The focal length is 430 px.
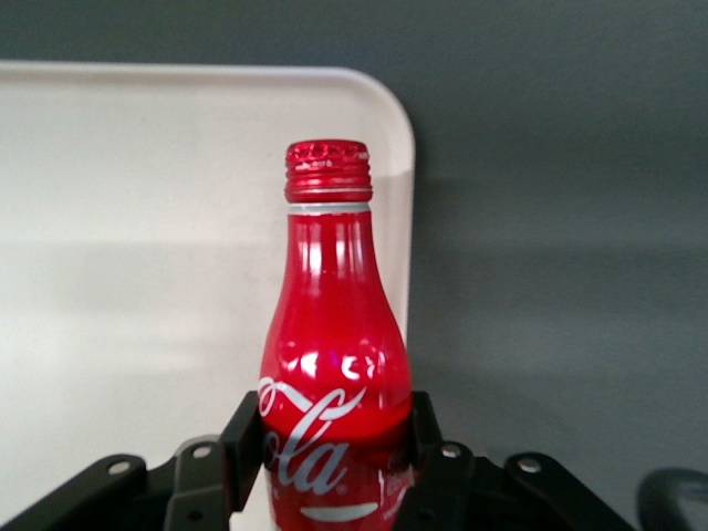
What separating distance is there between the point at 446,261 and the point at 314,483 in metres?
0.115

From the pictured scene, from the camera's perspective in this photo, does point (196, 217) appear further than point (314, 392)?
Yes

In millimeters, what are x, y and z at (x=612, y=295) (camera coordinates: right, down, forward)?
(121, 14, 202)

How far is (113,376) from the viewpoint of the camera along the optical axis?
0.209 m

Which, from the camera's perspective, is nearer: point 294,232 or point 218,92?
point 294,232

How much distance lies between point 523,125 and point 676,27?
0.079 m

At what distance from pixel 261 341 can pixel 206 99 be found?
0.116m

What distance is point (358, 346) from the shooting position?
126 mm

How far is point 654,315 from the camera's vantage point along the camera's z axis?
20.2 cm

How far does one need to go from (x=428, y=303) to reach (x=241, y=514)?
0.141m

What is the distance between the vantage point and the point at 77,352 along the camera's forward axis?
20.8 centimetres

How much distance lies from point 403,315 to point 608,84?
0.141 meters

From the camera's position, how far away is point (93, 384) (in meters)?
0.210

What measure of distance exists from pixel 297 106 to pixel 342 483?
0.512 ft

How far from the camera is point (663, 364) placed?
0.204 metres

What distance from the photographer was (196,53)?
0.636 feet

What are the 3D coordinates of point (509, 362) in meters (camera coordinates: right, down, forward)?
(0.073, 0.047, 0.206)

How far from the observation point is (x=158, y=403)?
0.210 meters

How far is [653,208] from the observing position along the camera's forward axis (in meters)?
0.197

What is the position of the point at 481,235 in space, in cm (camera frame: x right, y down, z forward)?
(5.8, -1.5, 20.0)

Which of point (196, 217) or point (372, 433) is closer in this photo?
point (372, 433)
